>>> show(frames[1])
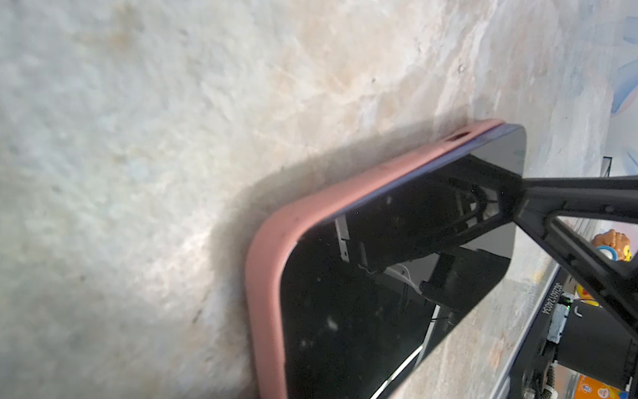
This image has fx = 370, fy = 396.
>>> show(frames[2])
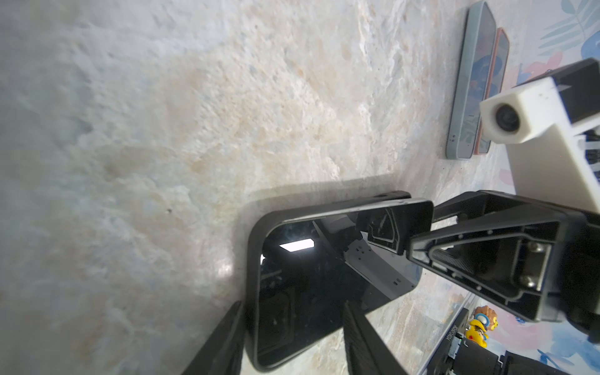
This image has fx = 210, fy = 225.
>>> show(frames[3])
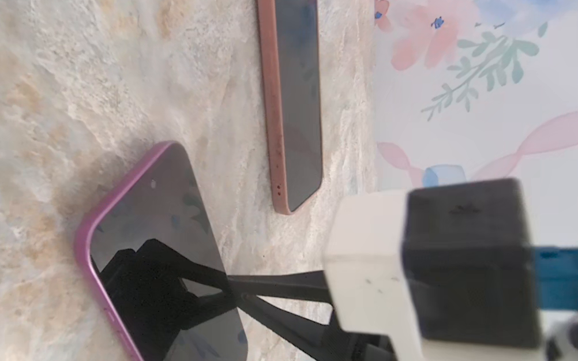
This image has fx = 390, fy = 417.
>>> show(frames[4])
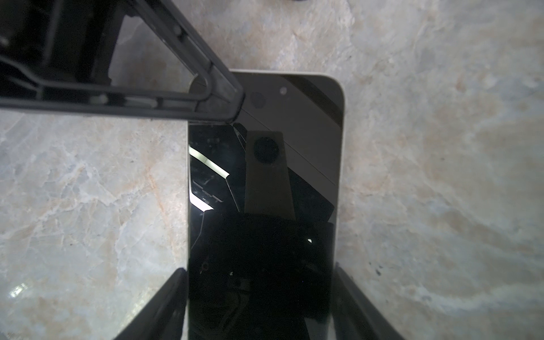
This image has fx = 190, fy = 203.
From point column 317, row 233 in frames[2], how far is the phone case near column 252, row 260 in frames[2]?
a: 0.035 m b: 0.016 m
a
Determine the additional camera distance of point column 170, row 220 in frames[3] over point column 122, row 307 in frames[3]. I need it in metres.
0.027 m
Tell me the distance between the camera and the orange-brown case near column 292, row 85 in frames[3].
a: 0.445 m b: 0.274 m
b
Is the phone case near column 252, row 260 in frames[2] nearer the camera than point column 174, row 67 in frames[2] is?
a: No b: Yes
a
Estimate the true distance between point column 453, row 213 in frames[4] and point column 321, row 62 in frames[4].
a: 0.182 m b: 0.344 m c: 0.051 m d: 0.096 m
d
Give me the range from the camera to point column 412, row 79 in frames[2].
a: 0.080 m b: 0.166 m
b
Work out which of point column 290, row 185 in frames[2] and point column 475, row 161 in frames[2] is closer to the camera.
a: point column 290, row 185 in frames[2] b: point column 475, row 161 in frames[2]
a
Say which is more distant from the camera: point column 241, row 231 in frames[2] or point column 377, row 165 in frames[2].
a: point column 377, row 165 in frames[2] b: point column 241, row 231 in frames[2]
a
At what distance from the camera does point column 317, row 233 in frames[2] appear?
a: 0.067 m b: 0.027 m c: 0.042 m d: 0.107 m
d
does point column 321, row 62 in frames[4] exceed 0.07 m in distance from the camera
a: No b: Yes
b
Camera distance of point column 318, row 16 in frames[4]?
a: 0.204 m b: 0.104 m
b
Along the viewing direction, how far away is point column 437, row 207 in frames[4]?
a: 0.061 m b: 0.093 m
b
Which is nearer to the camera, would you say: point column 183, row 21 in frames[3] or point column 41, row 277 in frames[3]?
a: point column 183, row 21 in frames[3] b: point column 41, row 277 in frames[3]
b
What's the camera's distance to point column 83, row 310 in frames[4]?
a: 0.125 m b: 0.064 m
a
